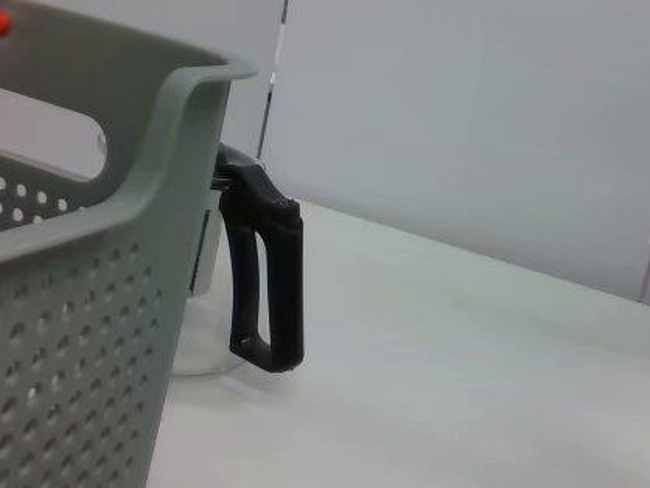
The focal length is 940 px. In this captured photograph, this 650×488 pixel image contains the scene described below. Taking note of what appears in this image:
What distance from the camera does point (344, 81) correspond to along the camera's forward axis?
0.886 metres

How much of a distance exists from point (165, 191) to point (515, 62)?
0.612 metres

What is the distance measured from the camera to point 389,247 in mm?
820

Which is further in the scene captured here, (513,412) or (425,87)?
(425,87)

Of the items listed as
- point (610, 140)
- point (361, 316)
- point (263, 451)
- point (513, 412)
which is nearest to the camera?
point (263, 451)

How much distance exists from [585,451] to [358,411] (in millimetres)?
129

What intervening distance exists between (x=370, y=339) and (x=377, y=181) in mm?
312

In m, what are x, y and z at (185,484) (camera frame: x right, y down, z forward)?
(-0.060, 0.104, 0.417)

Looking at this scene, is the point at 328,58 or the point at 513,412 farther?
the point at 328,58

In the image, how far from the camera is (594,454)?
52.2 cm

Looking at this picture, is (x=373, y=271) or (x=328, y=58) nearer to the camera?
(x=373, y=271)

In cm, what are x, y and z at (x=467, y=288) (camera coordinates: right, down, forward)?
(11.5, 3.6, 75.9)

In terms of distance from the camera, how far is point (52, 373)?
25.5cm

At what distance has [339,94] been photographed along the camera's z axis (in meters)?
0.891

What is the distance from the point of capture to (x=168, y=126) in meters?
0.260

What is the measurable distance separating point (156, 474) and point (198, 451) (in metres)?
0.029

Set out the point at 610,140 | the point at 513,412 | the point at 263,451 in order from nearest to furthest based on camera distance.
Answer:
the point at 263,451 → the point at 513,412 → the point at 610,140

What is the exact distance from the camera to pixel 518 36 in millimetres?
828

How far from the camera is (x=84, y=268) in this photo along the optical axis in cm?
25.4

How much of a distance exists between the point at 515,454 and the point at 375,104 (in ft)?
1.488

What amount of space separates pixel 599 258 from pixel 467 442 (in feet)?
1.310

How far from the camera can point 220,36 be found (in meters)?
0.808

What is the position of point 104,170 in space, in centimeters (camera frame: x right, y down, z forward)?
(-8.3, -2.8, 36.3)
